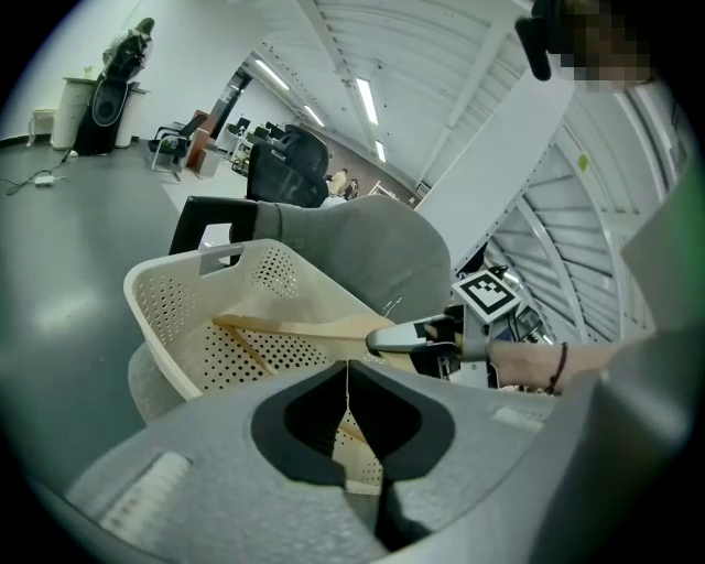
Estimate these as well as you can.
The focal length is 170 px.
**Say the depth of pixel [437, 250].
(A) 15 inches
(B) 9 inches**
(A)

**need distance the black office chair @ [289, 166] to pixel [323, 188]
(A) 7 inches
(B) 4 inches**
(A)

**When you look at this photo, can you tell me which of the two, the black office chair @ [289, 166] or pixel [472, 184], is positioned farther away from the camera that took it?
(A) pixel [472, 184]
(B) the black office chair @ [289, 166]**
(B)

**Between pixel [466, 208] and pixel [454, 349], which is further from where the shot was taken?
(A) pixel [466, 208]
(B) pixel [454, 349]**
(A)

